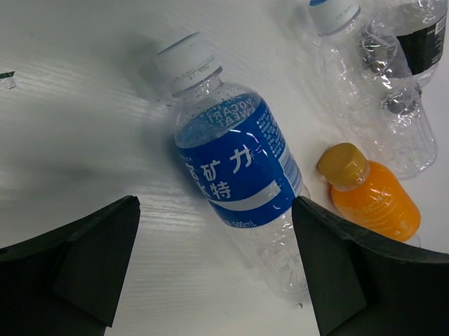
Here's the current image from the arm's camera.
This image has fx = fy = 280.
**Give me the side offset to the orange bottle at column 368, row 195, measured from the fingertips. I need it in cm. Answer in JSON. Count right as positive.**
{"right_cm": 13.7}

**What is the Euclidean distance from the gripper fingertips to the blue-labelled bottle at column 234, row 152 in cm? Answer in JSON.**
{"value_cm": 2.9}

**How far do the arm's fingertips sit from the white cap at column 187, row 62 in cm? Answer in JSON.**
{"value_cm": 7.4}

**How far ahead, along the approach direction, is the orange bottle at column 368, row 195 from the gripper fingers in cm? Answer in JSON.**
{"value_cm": 5.9}

